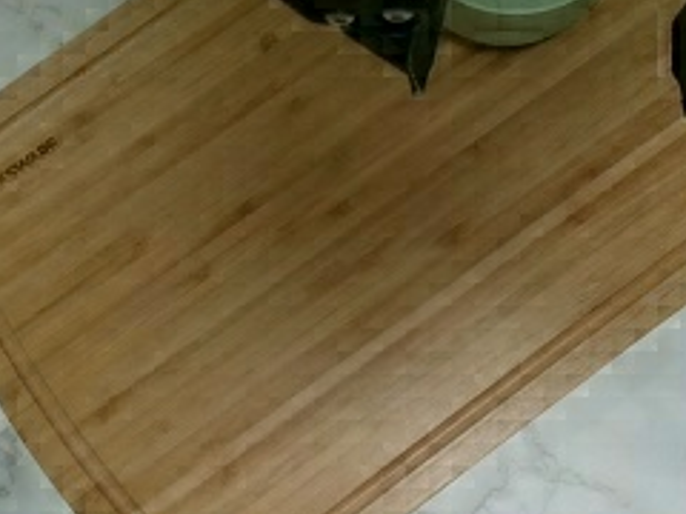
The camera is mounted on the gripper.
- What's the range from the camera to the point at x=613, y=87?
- Measured from the camera, the point at x=613, y=87 is 44.0 centimeters away.
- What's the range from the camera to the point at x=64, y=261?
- Measured from the camera, the point at x=64, y=261 is 44.9 centimeters away.
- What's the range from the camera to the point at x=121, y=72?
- Measured from the camera, the point at x=121, y=72 is 46.1 centimeters away.
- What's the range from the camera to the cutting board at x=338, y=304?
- Measured from the camera, the cutting board at x=338, y=304 is 43.5 centimeters away.
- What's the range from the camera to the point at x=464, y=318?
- Measured from the camera, the point at x=464, y=318 is 43.0 centimeters away.
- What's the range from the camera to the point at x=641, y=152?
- Measured from the camera, the point at x=641, y=152 is 43.5 centimeters away.
